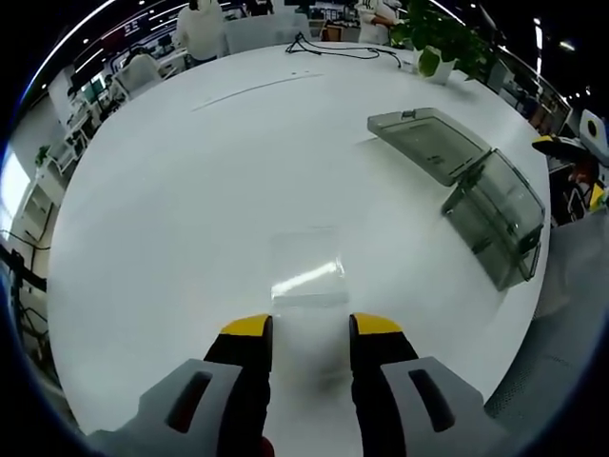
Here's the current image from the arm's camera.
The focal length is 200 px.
> Give the 3D distance separating point 422,104 and point 345,101. I need it in inches.
7
> For point 422,104 and point 364,149, which is farther from the camera?
point 422,104
> Quick one: how much further out is point 442,157 than point 399,359? I need it in inches.
4
> Distance from camera: which is greater, point 240,332 or point 345,101?
point 345,101
> Next, the distance between point 399,359 and point 240,332. I need it in inches.
3
> Guess how far point 338,250 is from the lens. I need it in inches.
6
